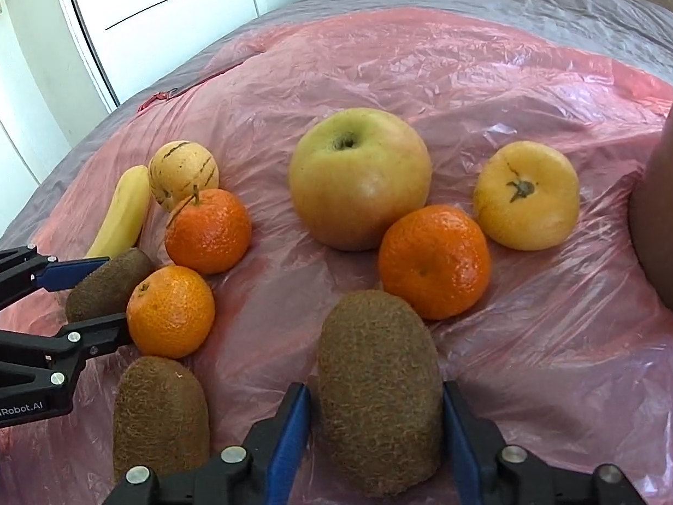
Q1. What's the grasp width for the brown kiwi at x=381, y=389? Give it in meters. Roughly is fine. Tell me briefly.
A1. The brown kiwi at x=381, y=389 is roughly 0.04 m across.

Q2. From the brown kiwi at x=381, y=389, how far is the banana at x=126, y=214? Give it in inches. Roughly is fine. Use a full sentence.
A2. Measured point to point, the brown kiwi at x=381, y=389 and the banana at x=126, y=214 are 9 in apart.

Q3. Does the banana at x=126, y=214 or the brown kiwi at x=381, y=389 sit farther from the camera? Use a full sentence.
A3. Of the banana at x=126, y=214 and the brown kiwi at x=381, y=389, the more remote from the camera is the banana.

